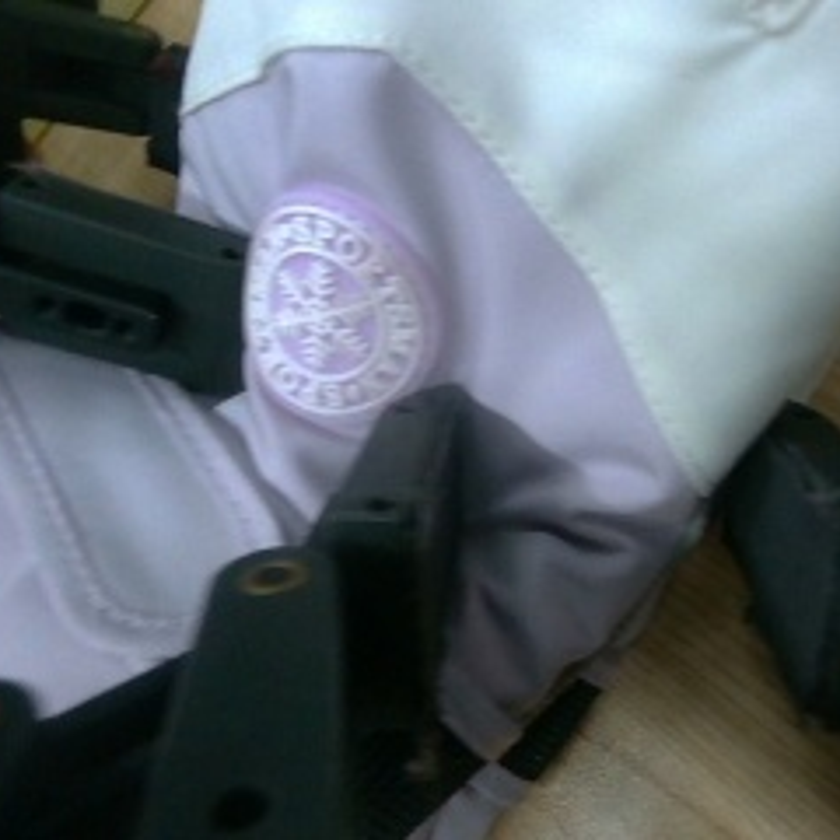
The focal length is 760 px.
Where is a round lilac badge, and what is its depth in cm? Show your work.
Position in the image: (337, 313)
Edges: (339, 194), (339, 414)
Size in the image = 414 - 194 = 220 px
True size ≈ 2.7 cm
Depth = focal length × true size / size in the image = 760 × 2.7 / 220 = 9.3 cm
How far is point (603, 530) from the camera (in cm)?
9.1
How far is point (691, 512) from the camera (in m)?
0.090
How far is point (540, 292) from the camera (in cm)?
8.6
